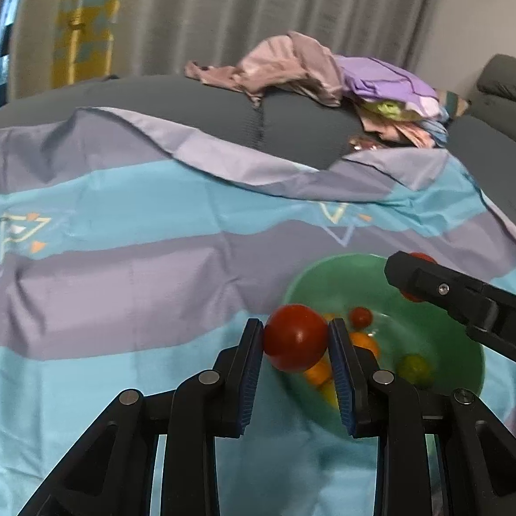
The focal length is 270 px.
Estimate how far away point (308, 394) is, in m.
0.174
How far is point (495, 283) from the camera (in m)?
0.475
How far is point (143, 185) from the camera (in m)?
0.441
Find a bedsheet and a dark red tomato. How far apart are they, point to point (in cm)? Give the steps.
Bedsheet: pixel (116, 246), depth ≈ 31.1 cm
Dark red tomato: pixel (295, 340), depth ≈ 11.1 cm
Gap in the image plane ≈ 25.0 cm
Depth gap = 31.1 - 11.1 = 20.0 cm
Distance = sqrt(gap in the image plane^2 + depth gap^2) = sqrt(25.0^2 + 20.0^2) = 32.0 cm
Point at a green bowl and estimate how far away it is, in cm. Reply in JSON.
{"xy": [337, 284], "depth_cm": 30.3}
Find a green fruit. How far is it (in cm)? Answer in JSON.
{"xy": [413, 368], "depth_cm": 24.2}
